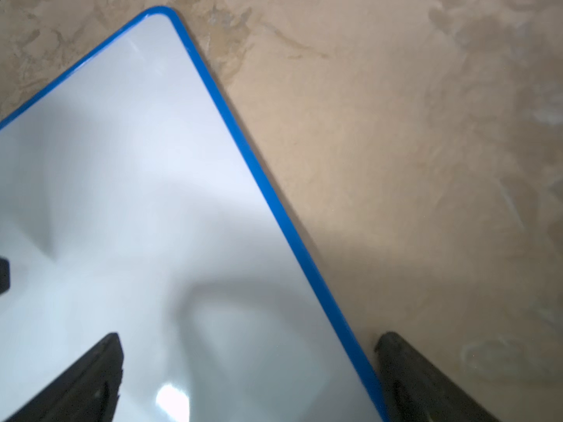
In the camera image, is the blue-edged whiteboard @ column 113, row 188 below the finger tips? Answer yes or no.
No.

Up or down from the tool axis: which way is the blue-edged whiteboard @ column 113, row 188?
up

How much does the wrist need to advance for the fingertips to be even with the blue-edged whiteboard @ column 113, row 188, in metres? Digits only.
0.077

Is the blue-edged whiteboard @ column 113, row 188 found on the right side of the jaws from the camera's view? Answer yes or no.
No.

